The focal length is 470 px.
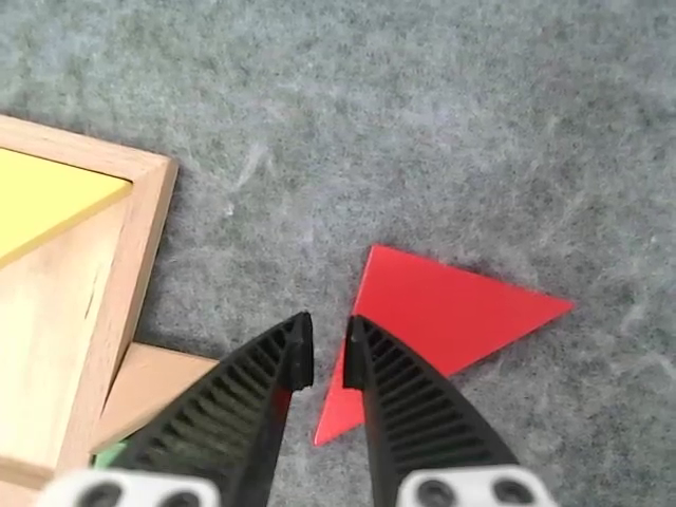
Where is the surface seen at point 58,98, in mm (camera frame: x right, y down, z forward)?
(-101, -54, 167)

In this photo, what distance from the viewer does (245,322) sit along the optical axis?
162 millimetres

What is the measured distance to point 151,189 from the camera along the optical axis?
0.155 m

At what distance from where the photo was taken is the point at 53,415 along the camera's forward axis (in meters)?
0.157

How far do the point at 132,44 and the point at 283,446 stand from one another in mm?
148

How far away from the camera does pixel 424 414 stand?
0.093 m

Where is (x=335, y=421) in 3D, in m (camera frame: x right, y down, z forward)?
(-0.004, 0.055, 0.156)

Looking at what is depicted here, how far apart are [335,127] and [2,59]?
12.1 cm

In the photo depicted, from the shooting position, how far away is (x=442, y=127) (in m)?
0.165

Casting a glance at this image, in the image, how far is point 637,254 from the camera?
0.162 meters

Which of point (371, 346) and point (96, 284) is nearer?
point (371, 346)

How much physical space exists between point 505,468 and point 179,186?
0.441 ft

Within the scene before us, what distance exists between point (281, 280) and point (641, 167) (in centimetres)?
13.0

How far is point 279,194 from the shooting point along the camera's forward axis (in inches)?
6.47

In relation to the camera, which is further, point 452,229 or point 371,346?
point 452,229

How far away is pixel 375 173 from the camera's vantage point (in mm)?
165

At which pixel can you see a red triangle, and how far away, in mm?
(444, 307), 154 mm
